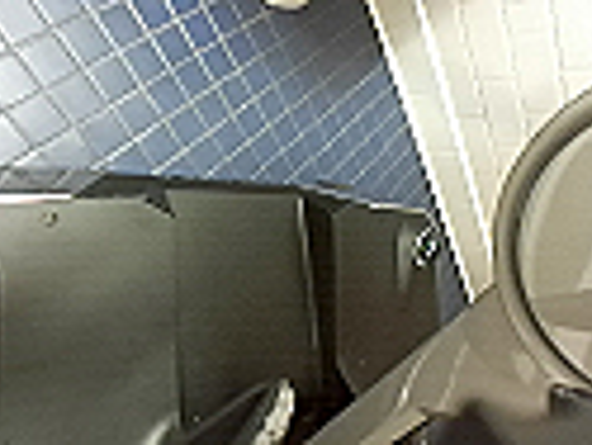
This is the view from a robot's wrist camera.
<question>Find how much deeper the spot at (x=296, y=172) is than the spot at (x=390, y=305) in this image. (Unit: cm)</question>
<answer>24.4 centimetres</answer>
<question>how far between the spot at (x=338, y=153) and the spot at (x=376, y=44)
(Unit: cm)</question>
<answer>26.0 centimetres</answer>
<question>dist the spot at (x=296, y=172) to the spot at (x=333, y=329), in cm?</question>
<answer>37.4 centimetres</answer>
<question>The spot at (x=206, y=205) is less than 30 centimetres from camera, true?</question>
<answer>No</answer>
